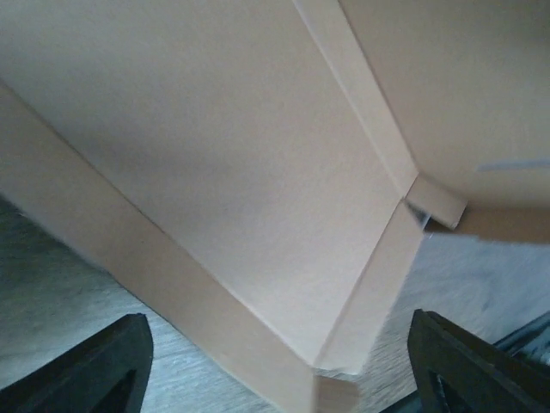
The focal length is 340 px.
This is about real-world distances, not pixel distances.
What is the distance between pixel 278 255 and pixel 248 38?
10.9 centimetres

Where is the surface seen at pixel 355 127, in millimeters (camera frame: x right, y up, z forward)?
(48, 51, 210)

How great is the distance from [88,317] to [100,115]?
0.075 m

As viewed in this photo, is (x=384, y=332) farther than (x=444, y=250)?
No

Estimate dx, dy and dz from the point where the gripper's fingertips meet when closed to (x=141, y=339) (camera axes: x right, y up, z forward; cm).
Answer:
(-3.7, 0.0, -0.6)

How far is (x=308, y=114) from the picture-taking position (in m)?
0.187

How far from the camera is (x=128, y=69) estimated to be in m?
0.129

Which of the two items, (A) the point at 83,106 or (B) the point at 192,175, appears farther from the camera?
(B) the point at 192,175

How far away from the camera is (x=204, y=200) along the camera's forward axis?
5.92 inches

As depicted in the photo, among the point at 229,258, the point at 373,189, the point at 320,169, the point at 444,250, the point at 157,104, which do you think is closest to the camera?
the point at 157,104

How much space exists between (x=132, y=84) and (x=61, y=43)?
0.083ft

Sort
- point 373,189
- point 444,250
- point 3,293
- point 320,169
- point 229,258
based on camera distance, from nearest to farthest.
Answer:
point 3,293 < point 229,258 < point 320,169 < point 373,189 < point 444,250

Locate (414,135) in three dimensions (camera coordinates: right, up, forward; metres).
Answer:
(0.091, 0.050, 0.225)

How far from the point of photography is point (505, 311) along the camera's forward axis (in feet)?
1.228

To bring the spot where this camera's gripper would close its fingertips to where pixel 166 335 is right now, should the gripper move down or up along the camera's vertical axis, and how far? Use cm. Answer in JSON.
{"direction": "down", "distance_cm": 1.9}

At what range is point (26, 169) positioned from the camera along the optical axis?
0.111m

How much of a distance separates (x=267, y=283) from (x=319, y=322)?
4.7cm

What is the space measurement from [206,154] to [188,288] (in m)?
0.060

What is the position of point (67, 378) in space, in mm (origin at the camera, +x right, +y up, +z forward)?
(-38, -30, 60)

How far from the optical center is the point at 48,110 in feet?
0.375

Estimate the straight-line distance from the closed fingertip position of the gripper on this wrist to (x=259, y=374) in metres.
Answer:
0.091

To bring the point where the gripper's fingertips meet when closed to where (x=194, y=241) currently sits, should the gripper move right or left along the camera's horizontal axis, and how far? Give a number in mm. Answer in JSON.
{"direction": "left", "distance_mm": 37}

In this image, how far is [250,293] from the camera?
0.167m

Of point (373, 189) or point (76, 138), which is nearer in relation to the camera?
point (76, 138)

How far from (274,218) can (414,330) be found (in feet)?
0.314

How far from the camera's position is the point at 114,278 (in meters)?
0.128

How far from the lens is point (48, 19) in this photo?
0.114 metres
